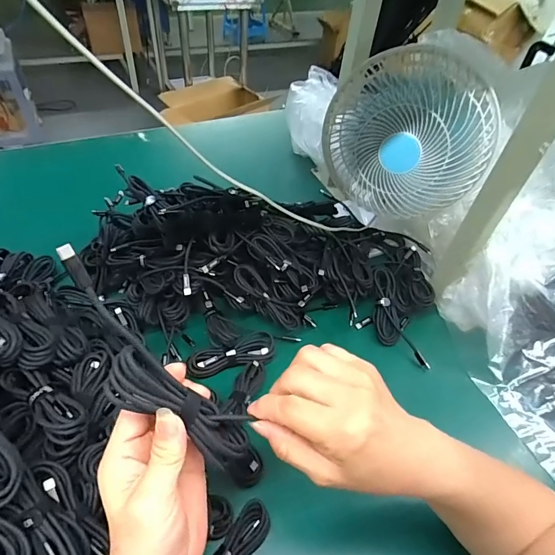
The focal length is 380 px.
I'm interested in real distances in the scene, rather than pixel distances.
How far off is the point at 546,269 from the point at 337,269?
269 millimetres

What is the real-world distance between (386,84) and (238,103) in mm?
1904

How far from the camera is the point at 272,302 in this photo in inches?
20.34

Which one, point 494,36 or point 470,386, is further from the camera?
point 494,36

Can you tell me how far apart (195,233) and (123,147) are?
1.455ft

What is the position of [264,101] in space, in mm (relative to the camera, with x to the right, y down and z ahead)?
(-68, -913, 1979)

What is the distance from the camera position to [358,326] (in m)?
0.557

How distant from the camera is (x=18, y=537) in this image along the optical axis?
28.9cm

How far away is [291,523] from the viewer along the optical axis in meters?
0.471

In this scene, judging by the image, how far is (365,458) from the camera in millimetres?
224

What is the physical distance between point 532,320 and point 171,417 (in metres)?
0.476

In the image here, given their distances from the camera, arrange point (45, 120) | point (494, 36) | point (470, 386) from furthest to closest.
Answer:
point (45, 120) → point (494, 36) → point (470, 386)

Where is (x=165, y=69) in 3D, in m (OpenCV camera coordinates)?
(-0.741, -1.382, 2.532)

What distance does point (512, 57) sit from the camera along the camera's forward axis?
6.941 feet

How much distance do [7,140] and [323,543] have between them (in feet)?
7.511

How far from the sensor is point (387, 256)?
61.8 centimetres

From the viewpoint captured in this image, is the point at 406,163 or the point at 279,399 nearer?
the point at 279,399

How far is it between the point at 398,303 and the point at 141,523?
430 mm

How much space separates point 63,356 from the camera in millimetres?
386

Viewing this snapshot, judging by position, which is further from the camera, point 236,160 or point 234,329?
point 236,160

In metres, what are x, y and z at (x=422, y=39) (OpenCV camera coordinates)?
(0.214, -0.351, 0.561)

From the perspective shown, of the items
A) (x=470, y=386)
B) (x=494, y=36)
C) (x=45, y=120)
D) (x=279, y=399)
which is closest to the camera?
(x=279, y=399)

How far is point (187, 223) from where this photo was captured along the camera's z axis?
1.686 ft
